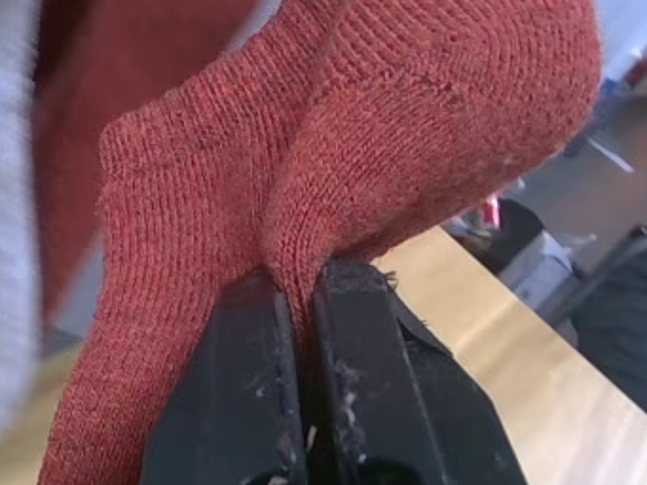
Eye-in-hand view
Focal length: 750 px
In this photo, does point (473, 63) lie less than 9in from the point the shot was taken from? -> yes
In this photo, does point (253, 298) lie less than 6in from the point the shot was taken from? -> yes
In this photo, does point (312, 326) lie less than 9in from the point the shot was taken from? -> yes
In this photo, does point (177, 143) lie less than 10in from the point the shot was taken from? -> yes
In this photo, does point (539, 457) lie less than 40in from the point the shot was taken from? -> yes
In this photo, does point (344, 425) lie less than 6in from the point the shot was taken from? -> yes
